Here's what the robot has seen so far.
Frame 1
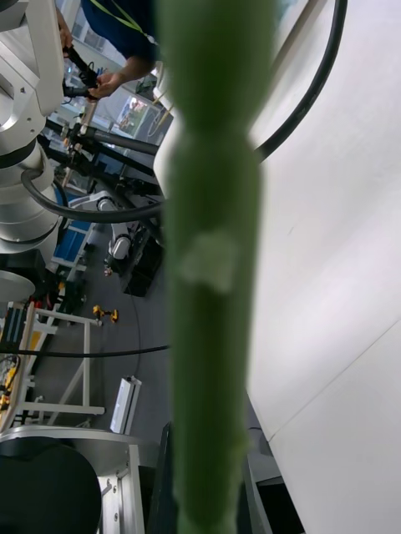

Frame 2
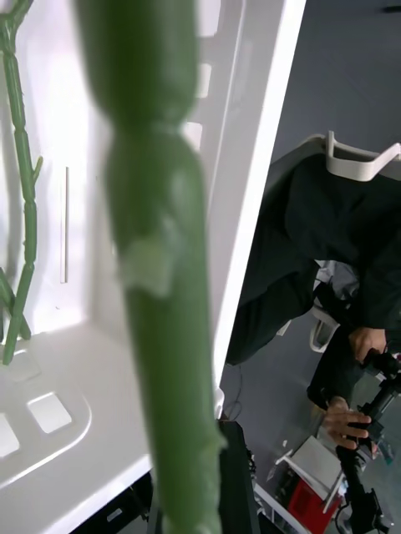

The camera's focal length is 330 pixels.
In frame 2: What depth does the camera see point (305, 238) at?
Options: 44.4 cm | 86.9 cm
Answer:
86.9 cm
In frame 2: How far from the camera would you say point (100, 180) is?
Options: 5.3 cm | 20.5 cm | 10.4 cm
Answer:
20.5 cm
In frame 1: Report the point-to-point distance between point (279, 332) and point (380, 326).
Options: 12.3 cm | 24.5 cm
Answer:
12.3 cm
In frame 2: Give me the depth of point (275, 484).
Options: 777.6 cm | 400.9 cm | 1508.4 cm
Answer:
400.9 cm
